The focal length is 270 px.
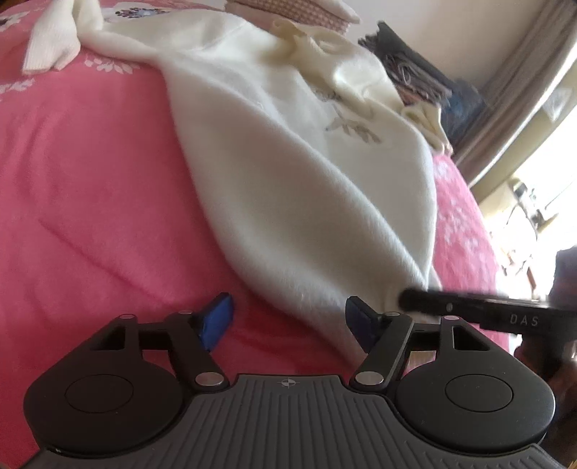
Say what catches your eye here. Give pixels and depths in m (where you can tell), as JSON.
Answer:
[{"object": "curtain", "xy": [522, 90]}, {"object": "cream white sweater", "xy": [299, 173], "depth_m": 0.149}, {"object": "pink bedspread", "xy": [90, 188], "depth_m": 0.134}]

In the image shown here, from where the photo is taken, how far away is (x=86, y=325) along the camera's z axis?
0.320 feet

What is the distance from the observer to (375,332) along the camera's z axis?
0.329ft

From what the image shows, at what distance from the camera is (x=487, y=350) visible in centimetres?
6.1

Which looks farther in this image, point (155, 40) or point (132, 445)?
point (155, 40)

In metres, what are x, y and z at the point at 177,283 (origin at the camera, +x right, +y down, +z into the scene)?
(-0.058, 0.024, 0.133)

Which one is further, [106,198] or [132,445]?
[106,198]

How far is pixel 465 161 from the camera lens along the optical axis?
1.351 metres

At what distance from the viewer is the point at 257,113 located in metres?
0.165

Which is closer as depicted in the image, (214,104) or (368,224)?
(368,224)

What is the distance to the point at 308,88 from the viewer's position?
328mm

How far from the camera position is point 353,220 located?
146mm

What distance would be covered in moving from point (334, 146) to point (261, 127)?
0.139 m

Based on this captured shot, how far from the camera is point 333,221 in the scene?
0.481 feet

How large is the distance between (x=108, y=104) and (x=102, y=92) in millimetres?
25

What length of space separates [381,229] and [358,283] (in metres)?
0.034

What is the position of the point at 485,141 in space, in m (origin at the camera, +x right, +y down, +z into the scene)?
(1.178, -0.574, 1.212)

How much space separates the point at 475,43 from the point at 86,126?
6.250ft
